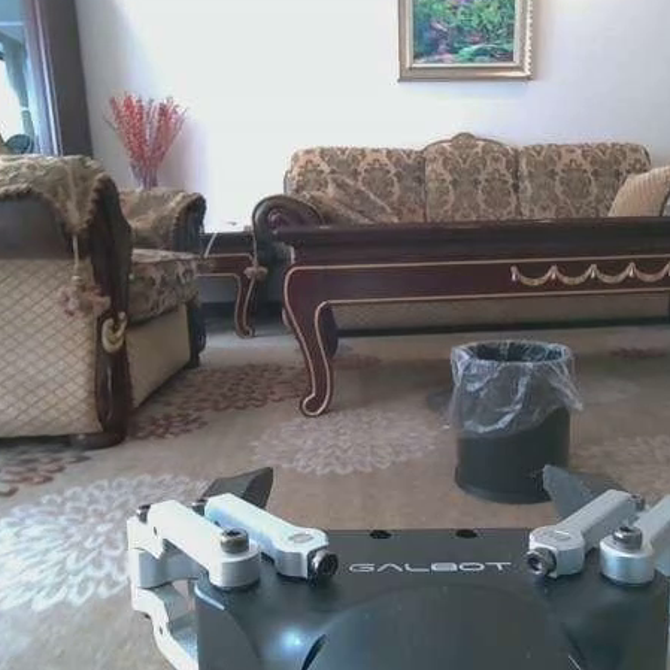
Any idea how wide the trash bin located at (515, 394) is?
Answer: ~214 mm
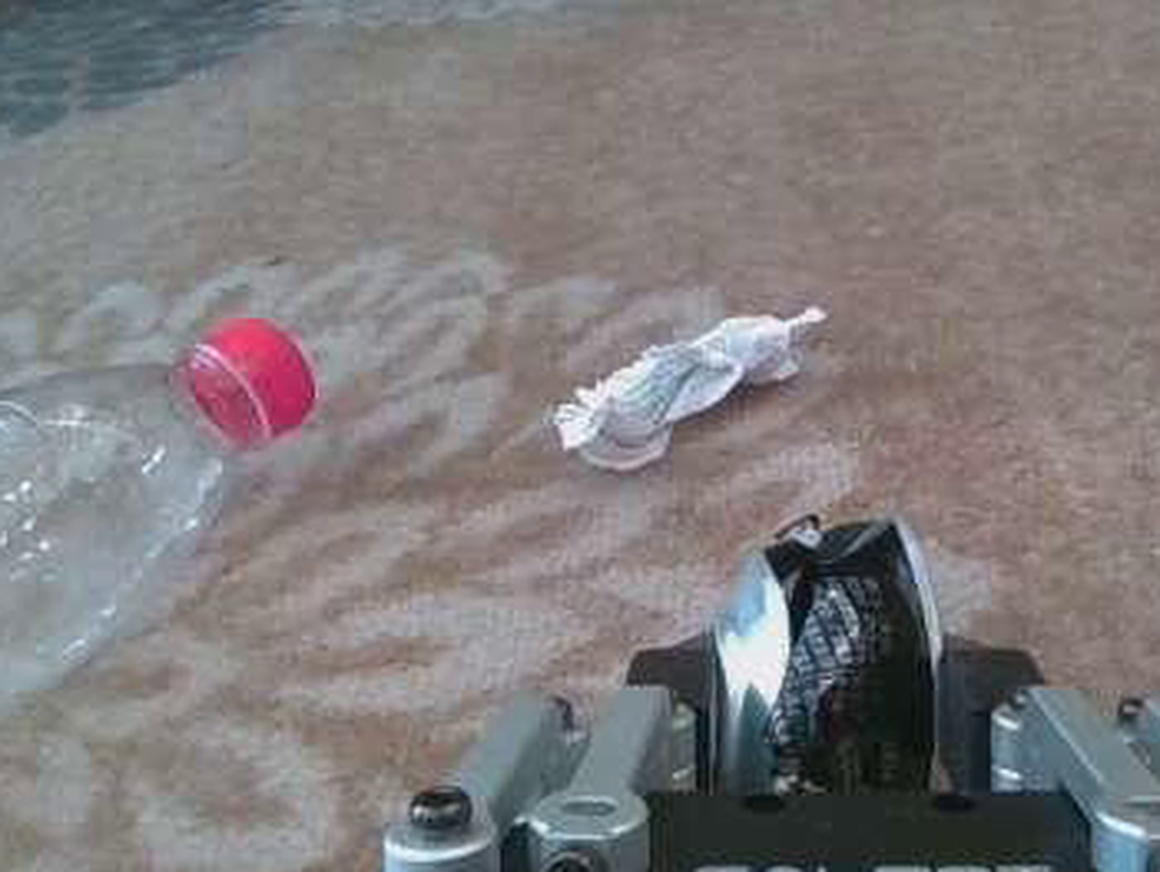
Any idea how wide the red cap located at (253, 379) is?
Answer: ~28 mm
